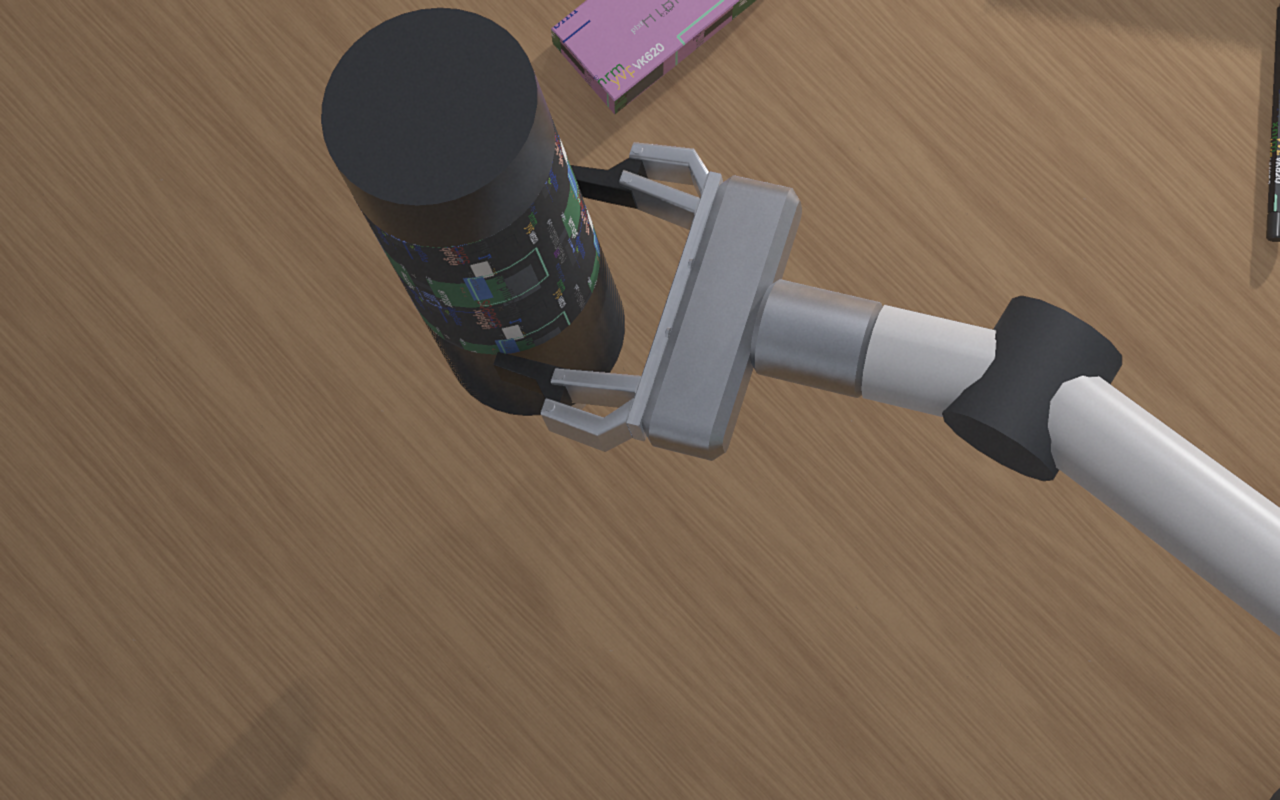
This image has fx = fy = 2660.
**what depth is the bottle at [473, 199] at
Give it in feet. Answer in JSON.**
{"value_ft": 3.4}

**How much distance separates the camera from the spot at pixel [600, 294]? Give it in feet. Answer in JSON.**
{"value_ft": 3.9}

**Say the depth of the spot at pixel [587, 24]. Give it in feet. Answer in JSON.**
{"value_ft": 4.6}

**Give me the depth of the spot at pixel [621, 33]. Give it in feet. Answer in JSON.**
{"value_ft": 4.6}

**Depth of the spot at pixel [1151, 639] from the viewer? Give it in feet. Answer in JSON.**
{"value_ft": 4.5}

